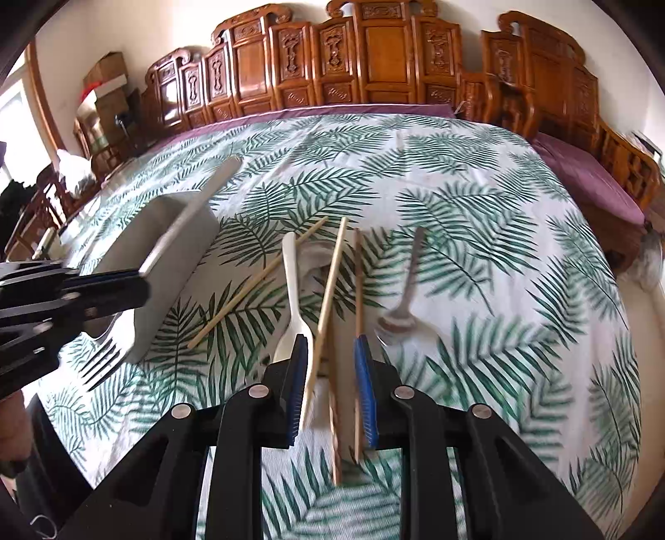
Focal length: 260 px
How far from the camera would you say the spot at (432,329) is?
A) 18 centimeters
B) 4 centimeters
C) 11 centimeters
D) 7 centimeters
A
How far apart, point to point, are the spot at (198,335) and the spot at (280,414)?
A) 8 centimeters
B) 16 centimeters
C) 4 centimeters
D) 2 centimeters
B
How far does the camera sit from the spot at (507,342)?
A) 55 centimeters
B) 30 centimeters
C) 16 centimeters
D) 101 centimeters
C
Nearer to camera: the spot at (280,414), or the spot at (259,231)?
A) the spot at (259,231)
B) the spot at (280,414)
B
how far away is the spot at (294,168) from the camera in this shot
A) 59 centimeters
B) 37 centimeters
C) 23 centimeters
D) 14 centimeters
B
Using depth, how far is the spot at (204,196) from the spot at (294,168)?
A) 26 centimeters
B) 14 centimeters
A
